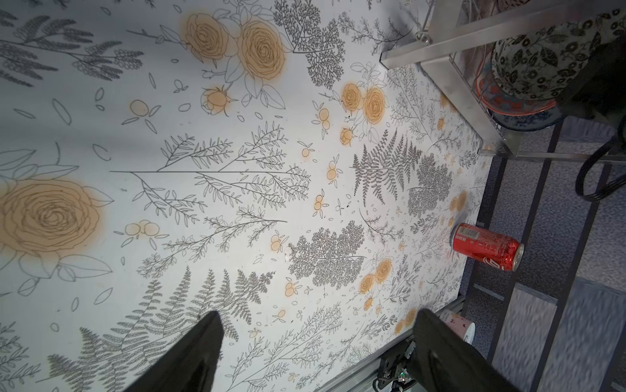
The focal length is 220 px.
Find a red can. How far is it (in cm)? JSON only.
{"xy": [486, 245], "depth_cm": 44.7}
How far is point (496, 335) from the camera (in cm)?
61.3
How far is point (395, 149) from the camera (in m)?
0.314
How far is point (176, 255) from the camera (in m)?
0.172
